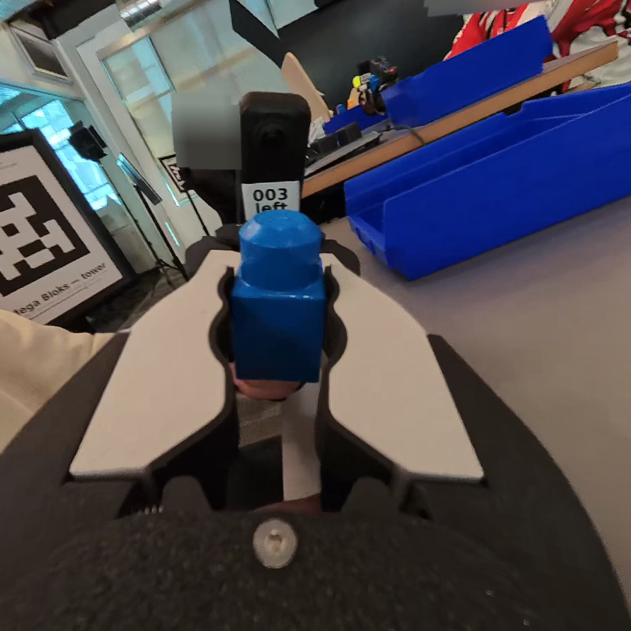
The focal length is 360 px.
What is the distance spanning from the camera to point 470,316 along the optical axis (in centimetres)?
32.9

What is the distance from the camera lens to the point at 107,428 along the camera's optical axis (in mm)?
66

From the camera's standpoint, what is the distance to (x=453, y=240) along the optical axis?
40.0 cm

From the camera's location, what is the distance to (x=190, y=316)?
0.312 feet

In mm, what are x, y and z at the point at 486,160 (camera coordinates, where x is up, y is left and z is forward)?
(151, -163, 358)

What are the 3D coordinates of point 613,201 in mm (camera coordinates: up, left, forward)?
(123, -311, 408)

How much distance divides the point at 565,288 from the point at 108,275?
0.659 metres

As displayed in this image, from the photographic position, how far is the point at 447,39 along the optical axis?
3.403 metres

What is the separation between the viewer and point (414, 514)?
67mm

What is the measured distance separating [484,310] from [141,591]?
332 mm

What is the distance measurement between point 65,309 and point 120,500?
0.637 meters

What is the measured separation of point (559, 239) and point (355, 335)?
382 millimetres

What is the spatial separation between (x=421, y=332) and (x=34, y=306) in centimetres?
63.9

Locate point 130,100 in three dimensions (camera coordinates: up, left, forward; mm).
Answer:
(2873, 2479, 4387)

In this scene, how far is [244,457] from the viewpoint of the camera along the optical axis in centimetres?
45.3

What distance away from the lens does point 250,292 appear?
112 millimetres

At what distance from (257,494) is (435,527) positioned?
1.264ft

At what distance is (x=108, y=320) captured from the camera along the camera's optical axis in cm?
361.8
